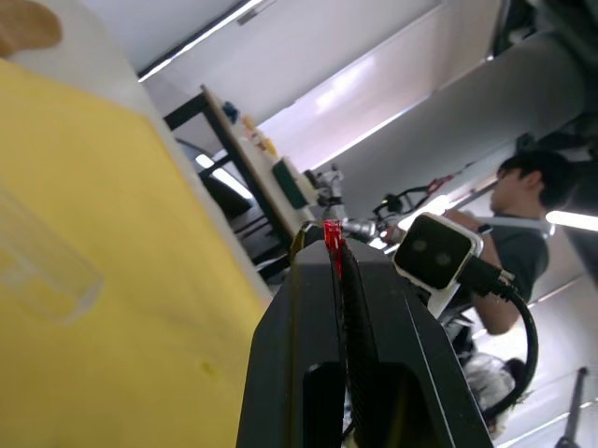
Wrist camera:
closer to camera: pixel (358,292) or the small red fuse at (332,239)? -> pixel (358,292)
